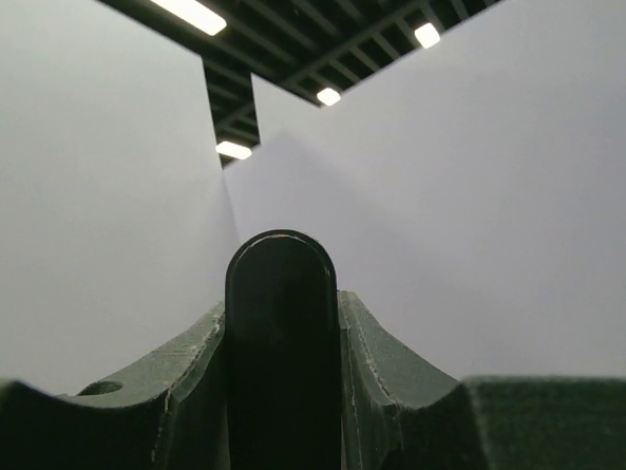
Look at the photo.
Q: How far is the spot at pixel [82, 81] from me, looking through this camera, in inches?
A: 29.6
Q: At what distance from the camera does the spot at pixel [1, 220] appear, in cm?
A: 58.5
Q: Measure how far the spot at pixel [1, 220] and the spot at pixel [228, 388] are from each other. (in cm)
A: 61.0
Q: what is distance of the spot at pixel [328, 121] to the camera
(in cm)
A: 85.1
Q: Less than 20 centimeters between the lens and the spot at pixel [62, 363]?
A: No
